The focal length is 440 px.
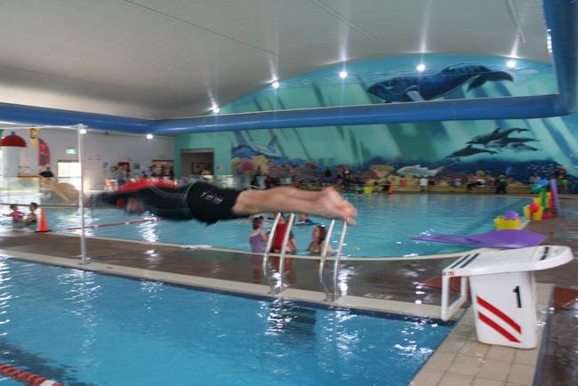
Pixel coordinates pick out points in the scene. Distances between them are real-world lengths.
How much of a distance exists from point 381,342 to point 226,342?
1.39 meters

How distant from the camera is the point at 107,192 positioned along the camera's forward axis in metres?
4.04

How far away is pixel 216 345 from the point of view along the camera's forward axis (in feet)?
13.1

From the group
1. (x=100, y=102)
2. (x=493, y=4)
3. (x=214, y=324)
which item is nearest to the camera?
(x=214, y=324)

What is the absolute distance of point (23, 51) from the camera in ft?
50.2

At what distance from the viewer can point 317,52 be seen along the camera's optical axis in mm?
21766

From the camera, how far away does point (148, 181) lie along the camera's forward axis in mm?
3748

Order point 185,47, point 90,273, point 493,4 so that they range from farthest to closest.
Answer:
point 185,47 > point 493,4 > point 90,273

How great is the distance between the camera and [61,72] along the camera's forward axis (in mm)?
17688

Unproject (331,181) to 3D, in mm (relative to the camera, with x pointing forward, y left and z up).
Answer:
(25156, -2400, 631)

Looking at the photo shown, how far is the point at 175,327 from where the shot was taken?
4.42 m

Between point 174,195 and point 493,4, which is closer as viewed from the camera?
point 174,195

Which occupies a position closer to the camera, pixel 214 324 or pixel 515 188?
pixel 214 324

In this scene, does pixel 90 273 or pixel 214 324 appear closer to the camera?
pixel 214 324

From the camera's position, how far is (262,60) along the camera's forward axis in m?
21.7

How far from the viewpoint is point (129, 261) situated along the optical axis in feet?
23.6

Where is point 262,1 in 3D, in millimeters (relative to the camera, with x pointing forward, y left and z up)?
(14758, 874, 6387)

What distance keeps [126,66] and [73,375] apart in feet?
56.0

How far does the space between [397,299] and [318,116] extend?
13.9 m

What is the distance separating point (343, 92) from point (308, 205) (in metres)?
23.9

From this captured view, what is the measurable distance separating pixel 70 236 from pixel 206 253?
4274 millimetres

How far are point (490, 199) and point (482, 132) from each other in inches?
208

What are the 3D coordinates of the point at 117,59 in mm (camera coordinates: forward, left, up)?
(17547, 6783, 5303)
